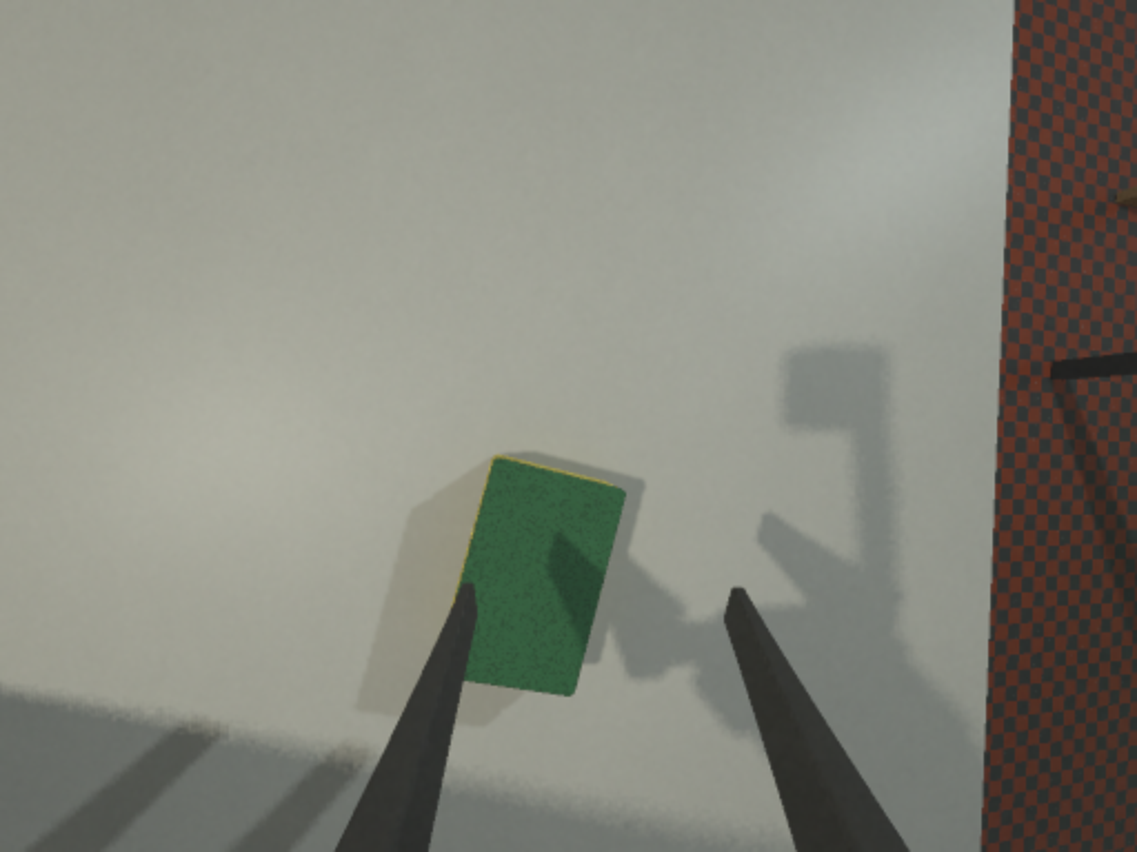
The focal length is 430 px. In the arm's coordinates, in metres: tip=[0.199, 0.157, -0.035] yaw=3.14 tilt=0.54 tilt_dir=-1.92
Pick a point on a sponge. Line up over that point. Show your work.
Sponge: at (538, 573)
Spot straight below the gripper: (566, 547)
Error right in the image ≈ -0.012 m
Error up in the image ≈ -0.011 m
Image right, in the arm's axes = (cos(yaw), sin(yaw)) = (cos(3.14), sin(3.14)) = (-1.000, 0.002)
Image up, in the arm's axes = (-sin(yaw), cos(yaw)) = (-0.002, -1.000)
Move = error right · image right + error up · image up = -0.012 · (-1.000, 0.002) + (-0.011) · (-0.002, -1.000) = (0.012, 0.011) m
Goal = tip + move = (0.199, 0.157) + (0.012, 0.011) = (0.211, 0.168) m
Distance to move = √(0.012² + 0.011²) = 0.016 m
Lined up before the move (within 0.02 m)? 0.016 < 0.02, so yes
